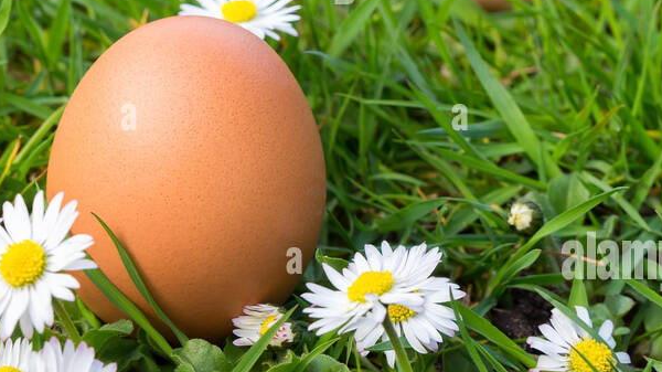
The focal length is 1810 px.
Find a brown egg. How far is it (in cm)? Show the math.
Position in the image: (194, 169)
Edge pixels: (157, 22), (227, 332)
Size in the image = √((227 − 157)² + (332 − 22)²) = 318 px
True size ≈ 5.1 cm
Distance from the camera = focal length × true size / size in the image = 1810 × 5.1 / 318 = 29.0 cm
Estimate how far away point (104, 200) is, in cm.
29.1
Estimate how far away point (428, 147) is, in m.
0.343
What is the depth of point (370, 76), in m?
0.352
